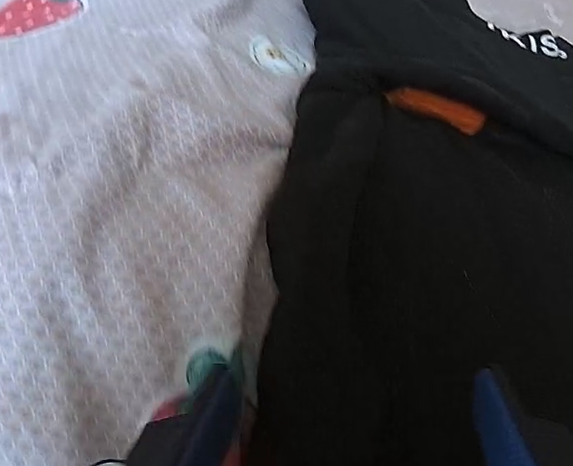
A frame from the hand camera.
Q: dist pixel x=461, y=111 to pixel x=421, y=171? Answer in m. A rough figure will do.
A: 0.07
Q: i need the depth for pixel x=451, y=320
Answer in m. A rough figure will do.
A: 0.14
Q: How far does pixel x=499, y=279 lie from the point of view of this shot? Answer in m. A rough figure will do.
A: 0.16
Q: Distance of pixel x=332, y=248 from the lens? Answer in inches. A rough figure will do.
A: 6
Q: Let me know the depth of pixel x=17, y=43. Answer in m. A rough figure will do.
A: 0.22
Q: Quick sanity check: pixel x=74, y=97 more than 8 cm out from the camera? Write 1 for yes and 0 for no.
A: 1
